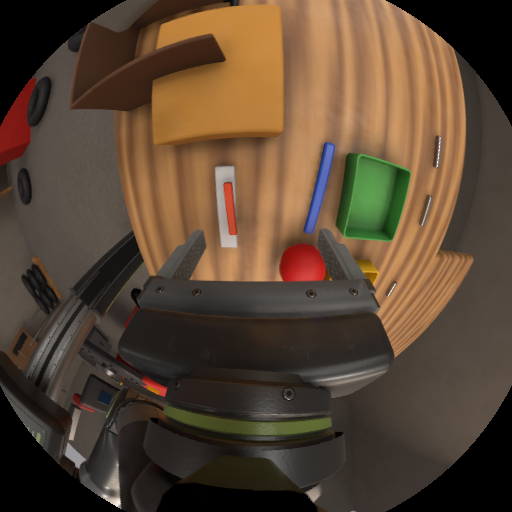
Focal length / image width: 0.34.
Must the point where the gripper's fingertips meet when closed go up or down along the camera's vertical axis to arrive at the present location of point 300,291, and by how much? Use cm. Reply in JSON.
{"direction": "down", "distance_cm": 3.3}

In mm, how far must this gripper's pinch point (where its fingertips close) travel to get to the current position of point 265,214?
101

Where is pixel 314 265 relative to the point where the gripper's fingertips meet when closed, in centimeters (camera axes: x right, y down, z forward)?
(7.4, 3.1, 6.1)

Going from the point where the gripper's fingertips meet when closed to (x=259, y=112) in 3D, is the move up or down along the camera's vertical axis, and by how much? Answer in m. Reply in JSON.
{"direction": "up", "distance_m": 0.115}

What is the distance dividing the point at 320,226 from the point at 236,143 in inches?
6.91

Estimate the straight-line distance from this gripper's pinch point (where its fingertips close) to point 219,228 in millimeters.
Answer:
119

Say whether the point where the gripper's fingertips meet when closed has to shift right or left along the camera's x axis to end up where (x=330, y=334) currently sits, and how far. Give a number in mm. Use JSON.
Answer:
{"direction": "right", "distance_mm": 21}

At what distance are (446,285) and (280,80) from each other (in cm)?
71.0

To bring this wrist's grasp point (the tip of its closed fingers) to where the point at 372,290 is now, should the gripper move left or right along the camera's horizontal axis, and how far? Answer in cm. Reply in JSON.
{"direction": "right", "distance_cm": 6.2}

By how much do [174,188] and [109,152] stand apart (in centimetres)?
140.5

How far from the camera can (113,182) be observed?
0.99 meters

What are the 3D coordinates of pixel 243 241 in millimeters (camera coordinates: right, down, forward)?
(-20, -24, 281)

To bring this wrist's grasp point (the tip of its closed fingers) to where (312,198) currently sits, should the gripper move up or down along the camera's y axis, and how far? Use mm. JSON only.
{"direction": "up", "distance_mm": 64}

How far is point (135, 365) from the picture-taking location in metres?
0.05

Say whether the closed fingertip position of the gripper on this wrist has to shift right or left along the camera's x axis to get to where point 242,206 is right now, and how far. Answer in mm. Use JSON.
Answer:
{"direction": "left", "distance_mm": 25}

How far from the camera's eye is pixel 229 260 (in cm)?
30.4

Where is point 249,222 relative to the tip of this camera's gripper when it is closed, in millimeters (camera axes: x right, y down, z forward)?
(-15, -34, 99)

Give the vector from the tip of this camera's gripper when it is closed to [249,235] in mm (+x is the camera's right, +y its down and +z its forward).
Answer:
(-15, -15, 111)

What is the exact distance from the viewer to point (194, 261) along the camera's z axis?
139 mm

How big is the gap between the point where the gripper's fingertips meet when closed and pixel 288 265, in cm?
8.6
